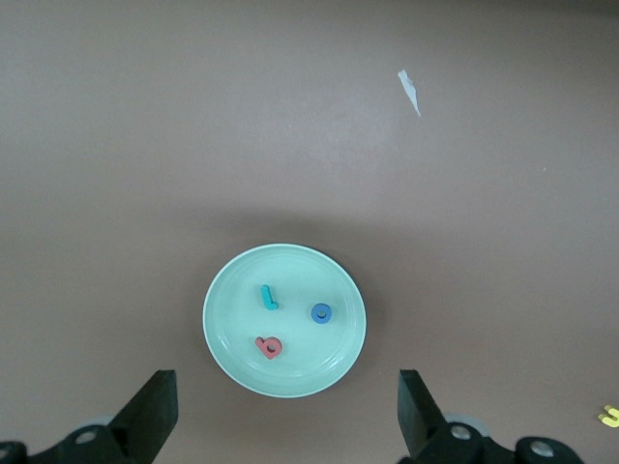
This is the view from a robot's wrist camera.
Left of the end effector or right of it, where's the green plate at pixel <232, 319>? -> For the green plate at pixel <232, 319>, it's left.
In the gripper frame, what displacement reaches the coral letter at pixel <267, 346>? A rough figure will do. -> Go 5 cm left, 10 cm down and 30 cm forward.
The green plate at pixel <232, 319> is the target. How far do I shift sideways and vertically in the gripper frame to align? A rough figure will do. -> The alignment correction needed for the green plate at pixel <232, 319> in the tool frame is 9 cm left and 7 cm down.
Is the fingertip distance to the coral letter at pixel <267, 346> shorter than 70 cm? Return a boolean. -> true
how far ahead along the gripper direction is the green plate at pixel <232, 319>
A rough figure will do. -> Close to 30 cm.
